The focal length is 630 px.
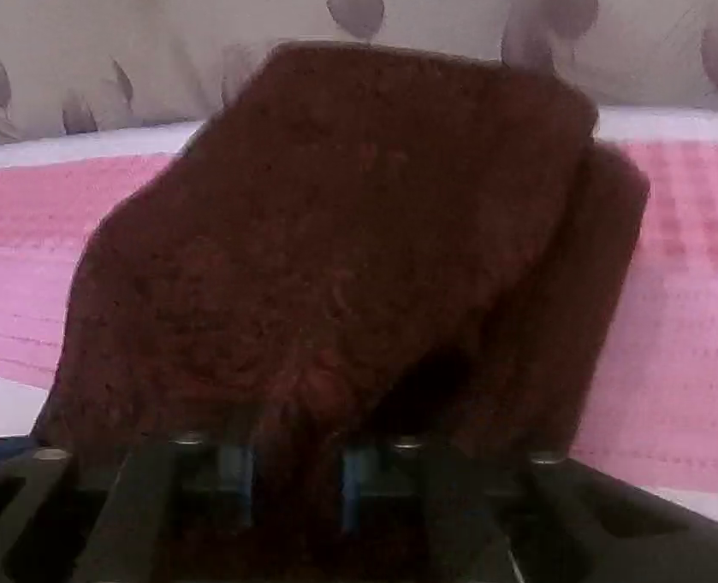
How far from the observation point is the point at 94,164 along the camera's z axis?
617 mm

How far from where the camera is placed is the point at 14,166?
0.682m

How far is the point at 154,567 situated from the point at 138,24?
646 mm

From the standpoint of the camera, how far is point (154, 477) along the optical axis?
0.077 m

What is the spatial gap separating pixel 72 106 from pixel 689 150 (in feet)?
2.172

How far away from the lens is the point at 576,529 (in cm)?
6.7

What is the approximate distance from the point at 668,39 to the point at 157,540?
1.671 feet

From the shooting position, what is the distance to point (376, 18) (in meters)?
0.527

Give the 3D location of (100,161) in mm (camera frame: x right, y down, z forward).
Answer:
(-269, -136, 621)

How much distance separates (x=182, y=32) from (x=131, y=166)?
146mm

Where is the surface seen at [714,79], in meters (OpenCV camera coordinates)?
(0.297, -0.169, 0.446)

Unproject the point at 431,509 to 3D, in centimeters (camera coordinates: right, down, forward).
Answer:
(0.9, 2.6, 7.4)

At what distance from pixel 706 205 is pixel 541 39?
0.208 m

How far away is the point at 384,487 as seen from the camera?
0.084 metres

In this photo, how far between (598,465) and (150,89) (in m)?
0.588

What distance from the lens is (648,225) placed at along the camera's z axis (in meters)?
0.349

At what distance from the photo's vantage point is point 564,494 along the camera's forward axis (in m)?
0.075

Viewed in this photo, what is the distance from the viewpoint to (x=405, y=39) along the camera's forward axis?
0.531m
